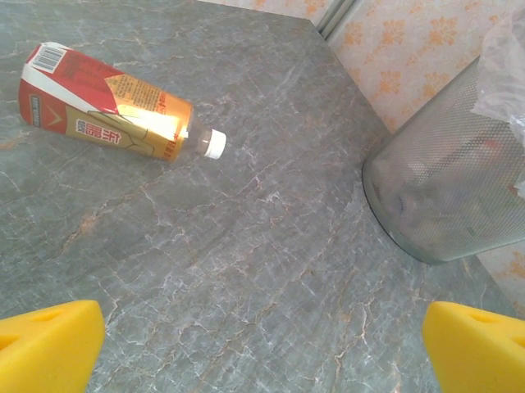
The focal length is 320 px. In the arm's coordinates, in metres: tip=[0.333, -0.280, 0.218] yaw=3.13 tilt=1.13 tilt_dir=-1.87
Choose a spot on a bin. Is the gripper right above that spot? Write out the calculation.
Bin: pixel (435, 205)
Spot straight below the gripper: (129, 376)
Gap right in the picture ≈ 0.321 m
Gap up in the picture ≈ 0.201 m
Picture right, in the arm's axes = (cos(yaw), sin(yaw)) = (cos(3.13), sin(3.13)) = (-1.000, 0.012)
Picture up, in the arm's axes = (-sin(yaw), cos(yaw)) = (-0.012, -1.000)
Move = gap right · picture right + gap up · picture up = 0.321 · (-1.000, 0.012) + 0.201 · (-0.012, -1.000) = (-0.323, -0.197) m
Goal = tip + move = (0.333, -0.280) + (-0.323, -0.197) = (0.010, -0.477) m
Length of the move = √((-0.323)² + (-0.197)²) = 0.378 m
Lined up (within 0.02 m)? 0.378 ≥ 0.02, so no
